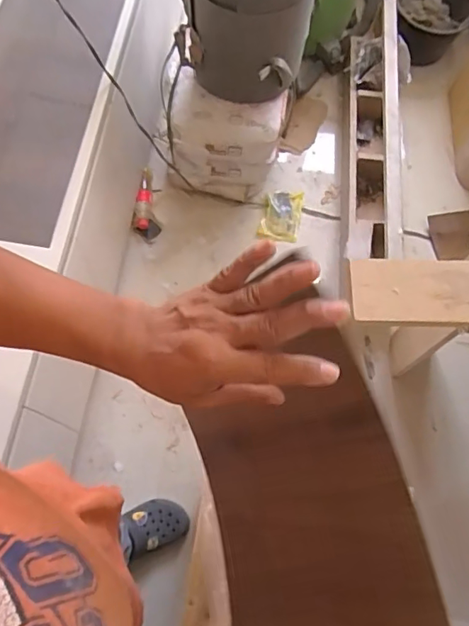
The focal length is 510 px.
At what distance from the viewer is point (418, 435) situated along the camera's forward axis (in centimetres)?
134.1

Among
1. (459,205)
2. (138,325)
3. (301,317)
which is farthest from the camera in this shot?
(459,205)

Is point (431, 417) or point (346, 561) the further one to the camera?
point (431, 417)

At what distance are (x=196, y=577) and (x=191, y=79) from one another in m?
1.17

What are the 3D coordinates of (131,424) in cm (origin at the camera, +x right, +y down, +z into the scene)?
(-25.8, 27.7, 127.4)

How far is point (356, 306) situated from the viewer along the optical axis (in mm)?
580

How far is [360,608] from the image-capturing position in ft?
1.24

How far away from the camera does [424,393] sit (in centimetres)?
133.3

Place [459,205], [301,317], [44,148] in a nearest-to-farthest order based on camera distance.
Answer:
[301,317] → [44,148] → [459,205]

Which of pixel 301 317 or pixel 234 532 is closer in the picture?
pixel 301 317

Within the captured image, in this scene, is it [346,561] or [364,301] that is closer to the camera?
[346,561]

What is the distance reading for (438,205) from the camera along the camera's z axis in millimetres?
1577

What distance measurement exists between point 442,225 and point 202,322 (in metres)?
1.33

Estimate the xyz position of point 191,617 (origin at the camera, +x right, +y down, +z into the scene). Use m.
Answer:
(-0.045, 0.324, 0.541)

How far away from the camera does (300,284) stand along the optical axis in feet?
1.06

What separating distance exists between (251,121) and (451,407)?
0.88 metres

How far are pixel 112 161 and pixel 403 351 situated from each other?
0.94 m

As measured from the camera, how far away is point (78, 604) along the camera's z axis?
31.3 centimetres

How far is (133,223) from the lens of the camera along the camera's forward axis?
57.84 inches

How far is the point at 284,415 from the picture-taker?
1.417ft

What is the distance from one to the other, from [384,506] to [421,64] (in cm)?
176.6

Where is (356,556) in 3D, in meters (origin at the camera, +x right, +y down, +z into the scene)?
(0.093, 0.183, 0.386)

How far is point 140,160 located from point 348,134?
635 millimetres
